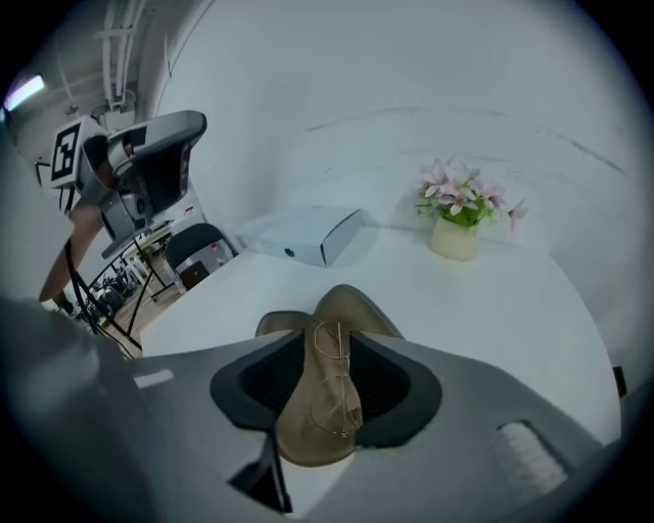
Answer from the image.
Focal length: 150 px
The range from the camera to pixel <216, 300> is 26.9 cm.
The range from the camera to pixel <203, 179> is 83.0 cm.
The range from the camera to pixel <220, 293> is 28.6 cm.
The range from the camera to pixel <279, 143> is 45.0 cm.
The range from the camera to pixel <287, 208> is 59.5 cm.
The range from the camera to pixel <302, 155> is 44.0 cm.
